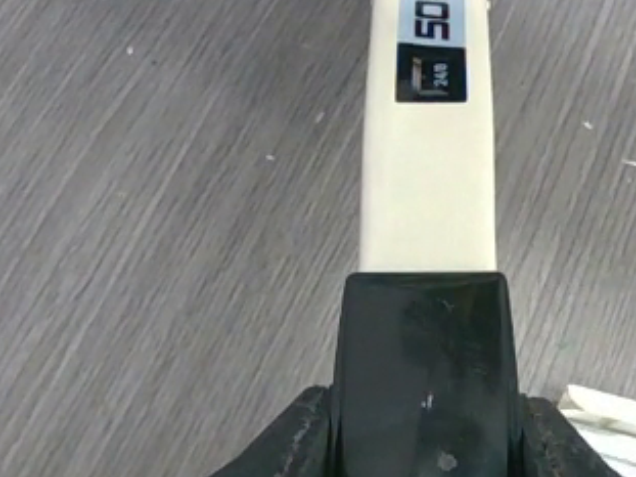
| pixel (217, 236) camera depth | 277 millimetres. |
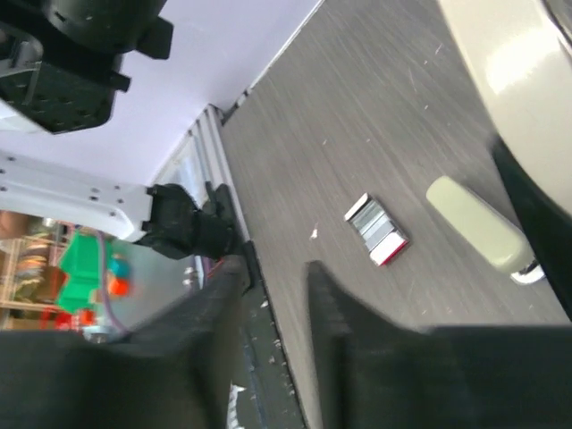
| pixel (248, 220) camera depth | 584 millimetres. |
